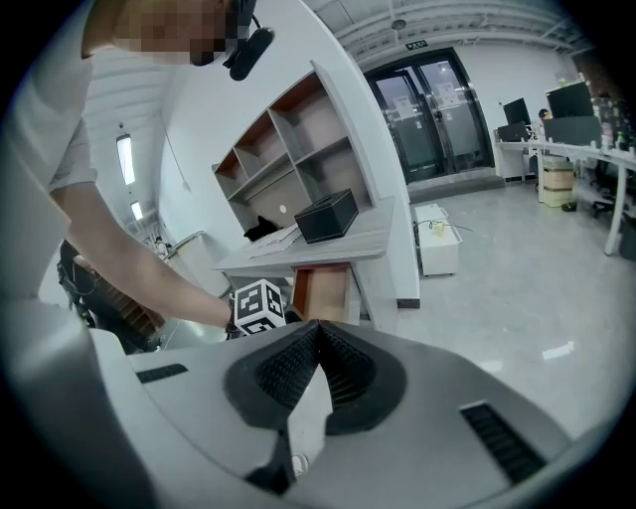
- How far off is the spot at <243, 265> from whoever took this picture? Give it in millimetres. Return JSON.
- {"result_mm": 567}
- How far off is the spot at <212, 280> from whoever took this picture? Give it in millimetres. Return JSON.
- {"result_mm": 1506}
- How far off is the spot at <426, 243> from whoever took this picture? Give it in millimetres. Return JSON.
- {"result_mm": 935}
- How far off is the spot at <313, 316> from whoever took this picture? Give it in millimetres. Return JSON.
- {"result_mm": 458}
- How far off is the spot at <228, 121> from whoever took this picture? Give it in millimetres. Return JSON.
- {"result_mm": 720}
